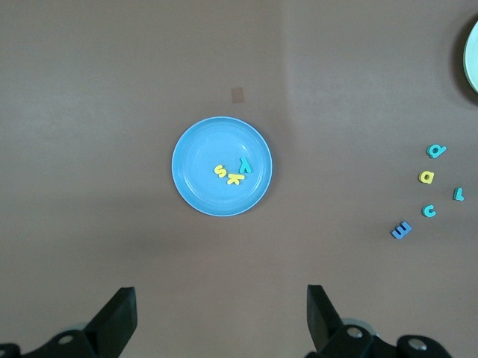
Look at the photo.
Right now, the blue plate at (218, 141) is 44 cm from the gripper tips.
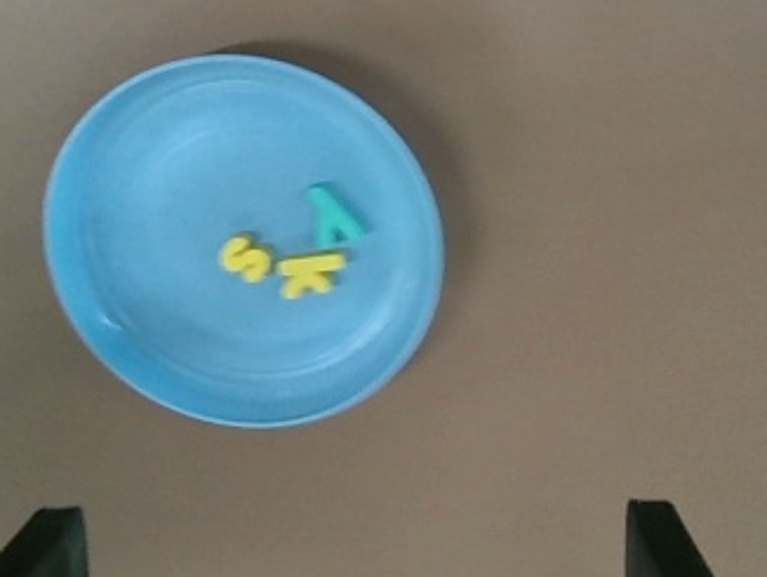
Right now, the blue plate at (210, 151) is 32 cm from the gripper tips.
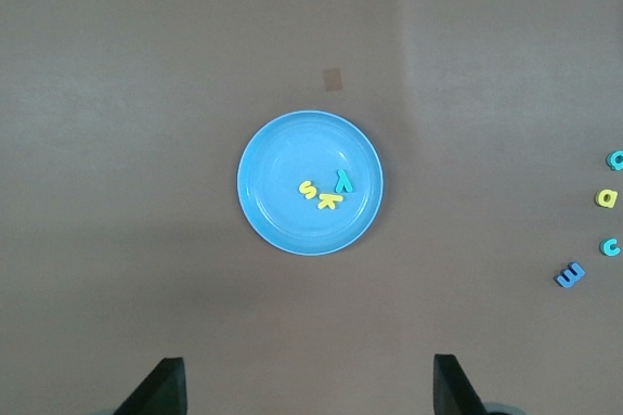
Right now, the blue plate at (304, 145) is 44 cm from the gripper tips.
